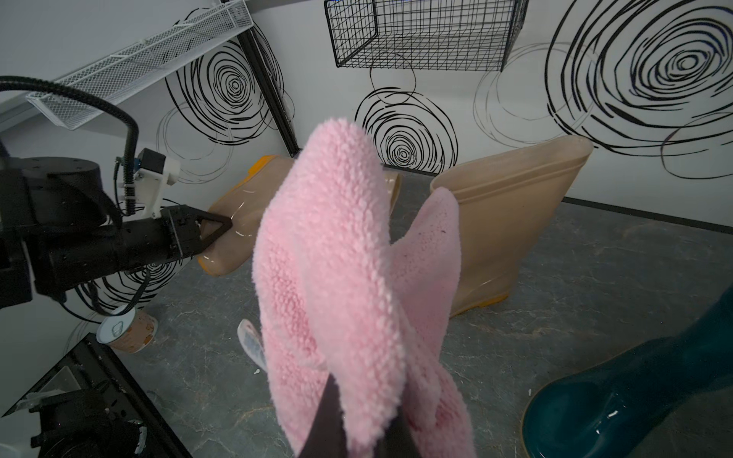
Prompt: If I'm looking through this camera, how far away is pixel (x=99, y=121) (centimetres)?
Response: 52.7

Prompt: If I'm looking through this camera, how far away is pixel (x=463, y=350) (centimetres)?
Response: 41.6

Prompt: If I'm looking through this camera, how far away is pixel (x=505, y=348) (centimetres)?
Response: 40.5

